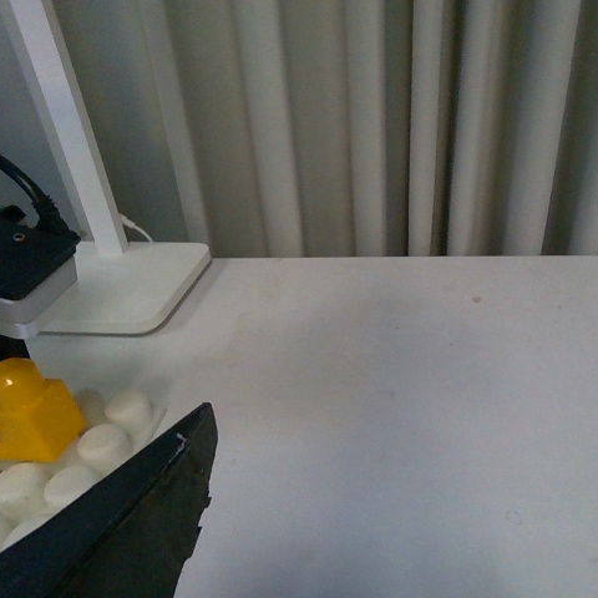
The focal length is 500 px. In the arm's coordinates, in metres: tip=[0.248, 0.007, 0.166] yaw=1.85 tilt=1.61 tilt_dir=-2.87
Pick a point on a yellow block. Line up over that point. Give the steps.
Yellow block: at (21, 404)
Where the gripper would land: below the picture
Gap right in the picture ≈ -0.197 m
Gap up in the picture ≈ 0.127 m
Picture right, in the arm's axes = (cos(yaw), sin(yaw)) = (cos(1.85), sin(1.85)) = (-0.276, 0.961)
Picture up, in the arm's axes = (-sin(yaw), cos(yaw)) = (-0.961, -0.276)
Move = gap right * picture right + gap up * picture up = -0.197 * (-0.276, 0.961) + 0.127 * (-0.961, -0.276) = (-0.068, -0.224) m
Goal = tip + move = (0.248, 0.007) + (-0.068, -0.224) = (0.180, -0.217) m
Distance to move = sqrt((-0.068)^2 + (-0.224)^2) = 0.234 m
Lined up to begin with (within 0.02 m)? 0.234 >= 0.02, so no
